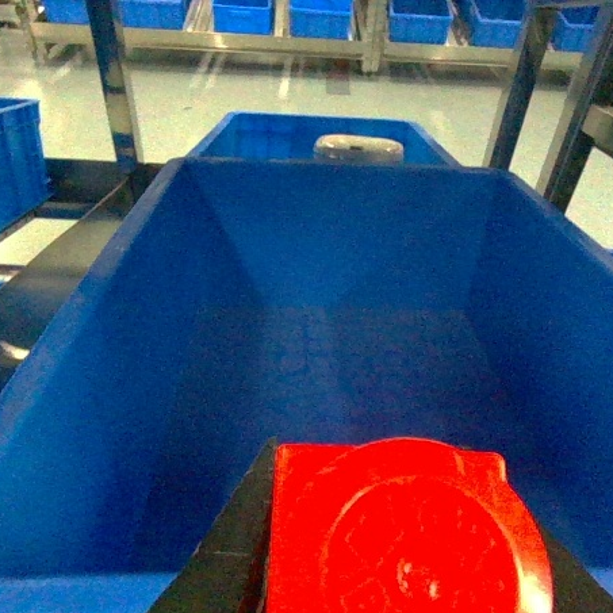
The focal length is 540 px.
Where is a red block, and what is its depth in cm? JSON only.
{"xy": [409, 548], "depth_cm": 6.5}
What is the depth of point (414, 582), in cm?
6.2
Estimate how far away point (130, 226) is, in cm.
39.4
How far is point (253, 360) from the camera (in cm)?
55.3
